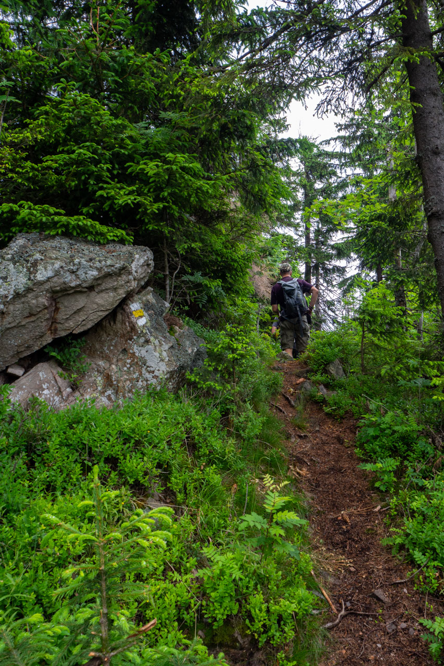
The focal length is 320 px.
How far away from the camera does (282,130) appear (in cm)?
953

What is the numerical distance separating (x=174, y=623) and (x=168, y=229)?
5.18 metres

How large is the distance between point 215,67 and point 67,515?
6971mm

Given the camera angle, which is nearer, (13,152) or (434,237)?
(13,152)

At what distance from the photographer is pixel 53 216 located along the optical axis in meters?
4.50

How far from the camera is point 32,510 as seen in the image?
268 centimetres

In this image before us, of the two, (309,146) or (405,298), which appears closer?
(405,298)

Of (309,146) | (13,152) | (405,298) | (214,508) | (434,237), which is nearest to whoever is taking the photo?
(214,508)

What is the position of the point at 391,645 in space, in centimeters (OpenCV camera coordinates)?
(147, 271, 281)

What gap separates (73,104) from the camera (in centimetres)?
466

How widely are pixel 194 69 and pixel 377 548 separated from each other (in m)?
7.72

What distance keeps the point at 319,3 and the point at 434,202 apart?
3.82m

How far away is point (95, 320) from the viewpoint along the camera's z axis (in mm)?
4977

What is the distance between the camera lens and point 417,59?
4879 mm

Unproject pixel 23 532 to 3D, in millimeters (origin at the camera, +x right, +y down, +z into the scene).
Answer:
(-1547, 1557, 2523)

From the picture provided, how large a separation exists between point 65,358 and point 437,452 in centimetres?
536

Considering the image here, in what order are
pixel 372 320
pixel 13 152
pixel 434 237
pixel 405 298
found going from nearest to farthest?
pixel 13 152 < pixel 434 237 < pixel 372 320 < pixel 405 298

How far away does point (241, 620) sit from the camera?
2732 millimetres

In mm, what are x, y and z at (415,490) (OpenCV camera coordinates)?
(2404, 1967, 4027)

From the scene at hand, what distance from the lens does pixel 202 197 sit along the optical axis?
582 centimetres

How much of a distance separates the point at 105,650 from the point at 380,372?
6.20 metres

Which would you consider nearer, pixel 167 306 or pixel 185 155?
pixel 185 155

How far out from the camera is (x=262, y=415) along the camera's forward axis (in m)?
5.77
